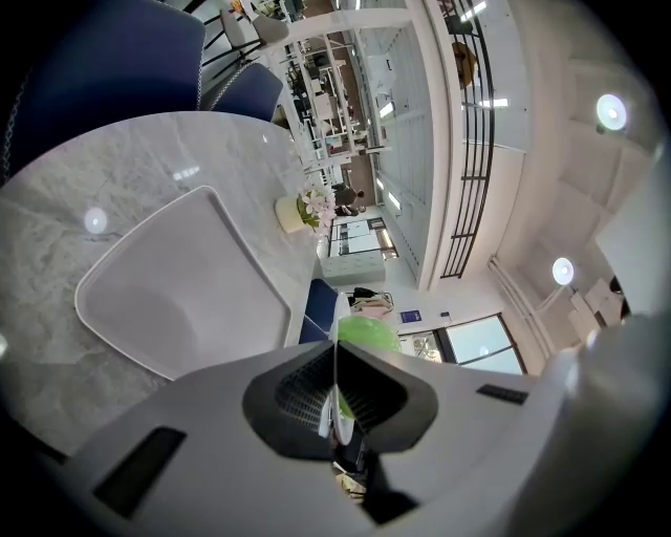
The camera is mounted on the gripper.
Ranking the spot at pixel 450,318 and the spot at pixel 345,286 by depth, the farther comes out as the spot at pixel 345,286.
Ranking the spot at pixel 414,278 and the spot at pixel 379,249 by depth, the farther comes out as the spot at pixel 379,249.
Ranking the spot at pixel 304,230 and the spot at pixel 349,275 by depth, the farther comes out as the spot at pixel 349,275.
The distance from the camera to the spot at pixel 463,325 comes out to 3.1 m.
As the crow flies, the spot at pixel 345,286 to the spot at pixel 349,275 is 0.4 m.
